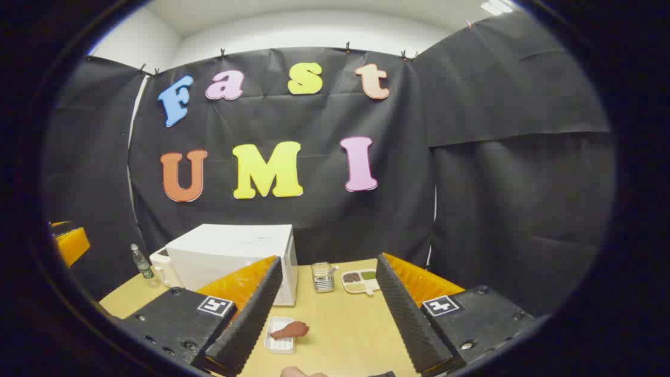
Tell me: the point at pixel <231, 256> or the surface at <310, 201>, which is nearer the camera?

The point at pixel <231, 256>

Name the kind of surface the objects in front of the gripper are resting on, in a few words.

A light wood-coloured tabletop

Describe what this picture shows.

A fisheye view shows two black-and-orange gripper fingers reaching over a table with a white box-shaped object and several small items, in front of a black curtain with colourful letters spelling "Fast UMI".

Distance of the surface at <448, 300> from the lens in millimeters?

68mm

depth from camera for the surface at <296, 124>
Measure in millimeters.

937mm

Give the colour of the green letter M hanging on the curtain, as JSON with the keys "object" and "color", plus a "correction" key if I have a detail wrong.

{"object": "letter M", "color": "yellow", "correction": "The letter M is yellow, not green."}

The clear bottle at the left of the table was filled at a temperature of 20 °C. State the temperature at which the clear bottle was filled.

The clear bottle was filled at 20 °C.

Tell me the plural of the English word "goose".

The plural of "goose" is "geese".

